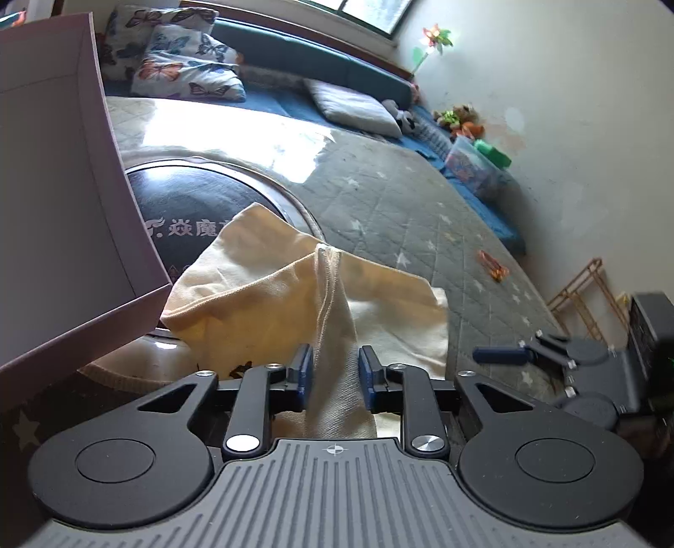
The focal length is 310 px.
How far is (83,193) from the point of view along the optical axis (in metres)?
0.187

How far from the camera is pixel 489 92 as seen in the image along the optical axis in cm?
176.8

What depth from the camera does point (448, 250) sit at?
18.02 inches

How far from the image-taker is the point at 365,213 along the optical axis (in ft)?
1.368

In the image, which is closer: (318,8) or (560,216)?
(560,216)

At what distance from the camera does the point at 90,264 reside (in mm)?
179

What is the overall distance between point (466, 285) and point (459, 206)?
0.279 metres

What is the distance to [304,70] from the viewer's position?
171.4cm

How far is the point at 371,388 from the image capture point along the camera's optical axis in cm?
10.0

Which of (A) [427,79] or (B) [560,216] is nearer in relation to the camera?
(B) [560,216]

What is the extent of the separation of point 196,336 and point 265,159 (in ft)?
0.991

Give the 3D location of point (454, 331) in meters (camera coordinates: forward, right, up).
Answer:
(0.329, 0.130, -0.060)

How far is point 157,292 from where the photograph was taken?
0.132 metres

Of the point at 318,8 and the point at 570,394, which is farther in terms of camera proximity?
the point at 318,8

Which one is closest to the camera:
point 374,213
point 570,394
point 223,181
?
point 570,394

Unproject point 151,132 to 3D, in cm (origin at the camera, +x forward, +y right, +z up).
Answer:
(34.6, -25.3, 19.8)

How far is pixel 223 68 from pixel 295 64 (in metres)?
0.554

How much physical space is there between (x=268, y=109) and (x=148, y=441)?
1662mm

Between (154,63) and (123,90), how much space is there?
187 millimetres

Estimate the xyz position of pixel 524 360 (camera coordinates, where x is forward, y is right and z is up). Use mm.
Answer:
(239, 168, -74)

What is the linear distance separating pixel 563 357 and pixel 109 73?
188.5 cm

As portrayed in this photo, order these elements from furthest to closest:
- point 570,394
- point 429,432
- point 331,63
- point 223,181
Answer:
point 331,63 → point 223,181 → point 570,394 → point 429,432

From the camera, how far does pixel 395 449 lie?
0.193ft
